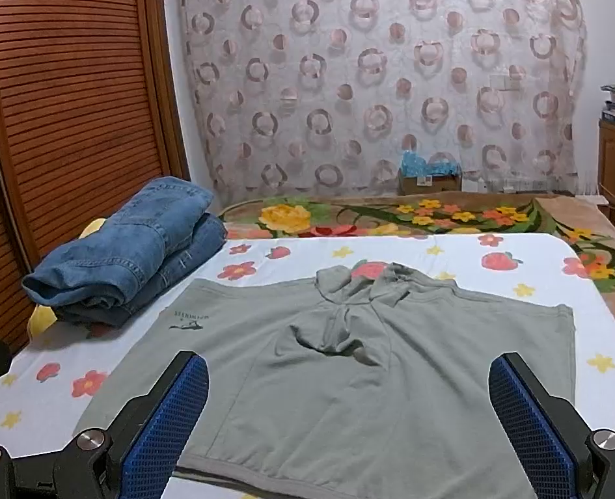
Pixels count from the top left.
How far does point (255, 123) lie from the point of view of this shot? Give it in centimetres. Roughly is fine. Its depth is about 226 centimetres.
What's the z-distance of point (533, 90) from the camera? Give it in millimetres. 1750 millimetres or so.
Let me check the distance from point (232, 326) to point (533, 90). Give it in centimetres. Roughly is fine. ~199 centimetres
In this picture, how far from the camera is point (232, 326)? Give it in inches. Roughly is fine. Looks like 16 inches.
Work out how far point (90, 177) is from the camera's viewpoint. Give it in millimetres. Its depth is about 1174 millimetres.
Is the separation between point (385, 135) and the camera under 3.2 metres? yes
